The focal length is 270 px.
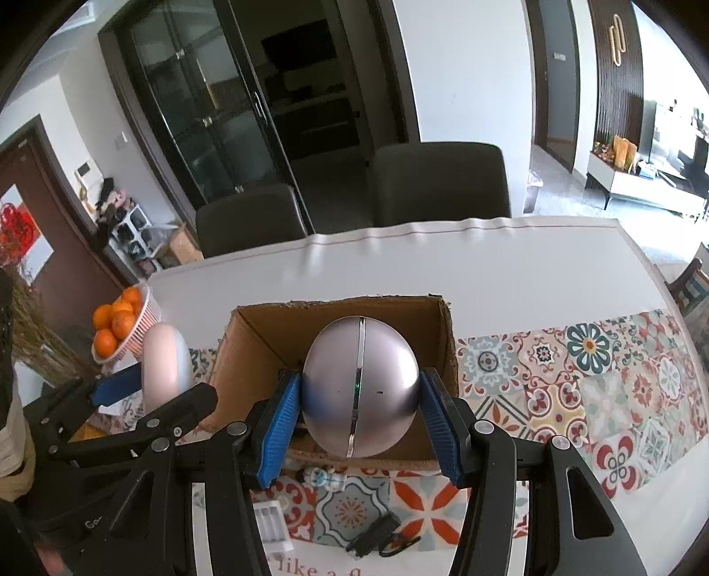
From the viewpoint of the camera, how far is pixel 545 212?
162.7 cm

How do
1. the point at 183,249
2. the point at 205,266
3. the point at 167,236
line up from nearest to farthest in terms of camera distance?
the point at 205,266
the point at 167,236
the point at 183,249

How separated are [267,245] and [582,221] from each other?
0.80 metres

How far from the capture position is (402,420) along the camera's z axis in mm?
108

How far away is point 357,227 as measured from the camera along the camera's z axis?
1831mm

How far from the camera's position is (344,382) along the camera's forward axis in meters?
0.10

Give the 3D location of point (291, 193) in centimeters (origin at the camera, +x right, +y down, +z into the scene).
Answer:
(-16.4, -27.4, 61.8)

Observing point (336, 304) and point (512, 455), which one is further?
point (336, 304)

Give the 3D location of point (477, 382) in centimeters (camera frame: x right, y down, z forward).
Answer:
(15.9, 10.4, 33.4)

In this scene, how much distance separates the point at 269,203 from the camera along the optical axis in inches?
25.00

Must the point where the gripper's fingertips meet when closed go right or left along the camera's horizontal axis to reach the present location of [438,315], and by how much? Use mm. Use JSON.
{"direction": "right", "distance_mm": 77}

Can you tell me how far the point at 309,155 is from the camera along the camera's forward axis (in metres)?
3.02

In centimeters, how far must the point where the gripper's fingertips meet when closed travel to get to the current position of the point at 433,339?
19.1

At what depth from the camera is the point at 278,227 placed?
65.9 cm

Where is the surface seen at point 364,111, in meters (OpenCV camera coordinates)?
(0.034, -1.064, 1.228)

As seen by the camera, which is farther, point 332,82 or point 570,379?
point 332,82

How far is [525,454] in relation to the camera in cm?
6.5

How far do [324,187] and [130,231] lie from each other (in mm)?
1725

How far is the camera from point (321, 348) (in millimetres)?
115

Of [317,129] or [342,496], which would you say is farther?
[317,129]

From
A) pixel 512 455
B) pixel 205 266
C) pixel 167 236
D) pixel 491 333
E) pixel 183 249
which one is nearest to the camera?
pixel 512 455

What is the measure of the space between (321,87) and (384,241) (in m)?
3.21

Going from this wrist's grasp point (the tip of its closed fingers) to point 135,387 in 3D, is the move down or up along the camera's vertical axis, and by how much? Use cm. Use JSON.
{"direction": "down", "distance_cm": 2.2}

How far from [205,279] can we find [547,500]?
753mm

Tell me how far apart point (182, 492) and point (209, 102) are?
1718 mm

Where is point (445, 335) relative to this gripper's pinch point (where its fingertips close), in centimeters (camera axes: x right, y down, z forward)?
(7.9, -0.8, 11.4)

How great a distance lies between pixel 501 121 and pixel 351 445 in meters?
1.47
